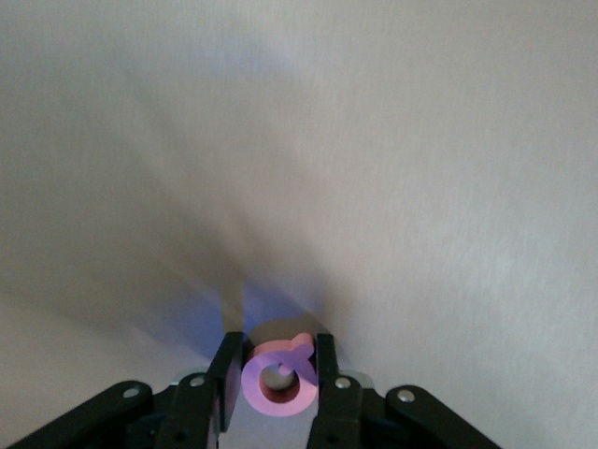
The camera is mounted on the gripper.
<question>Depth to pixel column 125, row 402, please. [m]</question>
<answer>about 0.104 m</answer>
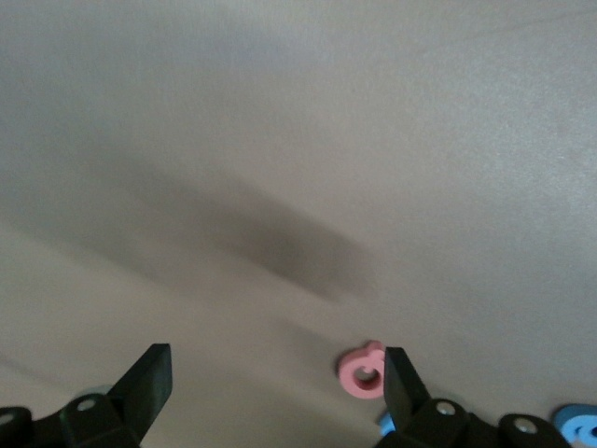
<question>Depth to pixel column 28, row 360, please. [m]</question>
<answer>about 0.258 m</answer>
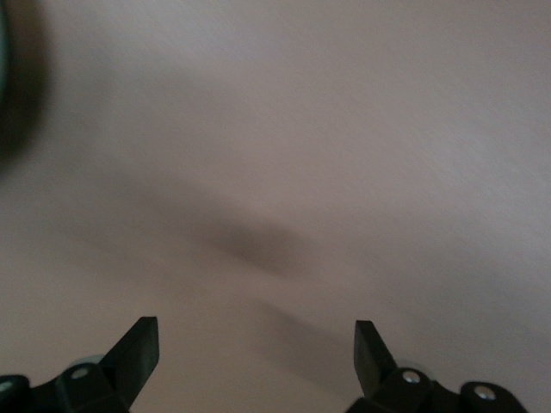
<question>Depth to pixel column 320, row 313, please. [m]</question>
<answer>about 0.230 m</answer>
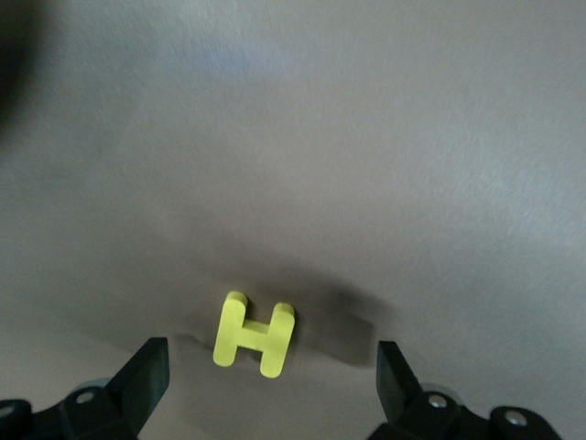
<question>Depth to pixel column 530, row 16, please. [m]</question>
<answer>about 0.117 m</answer>
